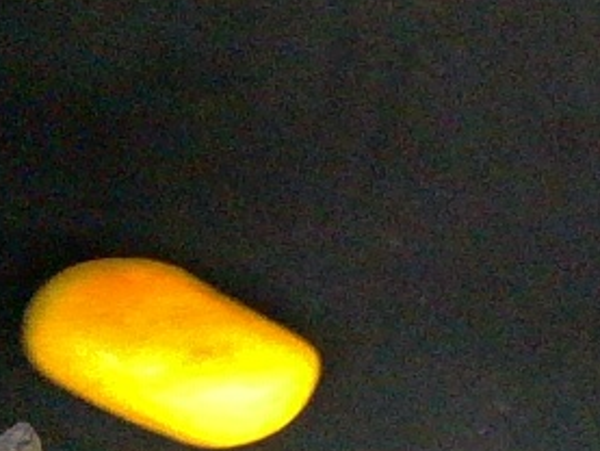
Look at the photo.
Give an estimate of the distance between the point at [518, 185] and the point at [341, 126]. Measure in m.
about 0.100 meters
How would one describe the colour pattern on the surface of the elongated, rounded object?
Orange blending into bright yellow
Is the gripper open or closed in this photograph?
It cannot be determined from this view
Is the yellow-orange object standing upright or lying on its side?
The yellow-orange object is lying on its side.
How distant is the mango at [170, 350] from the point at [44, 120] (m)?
about 0.150 meters
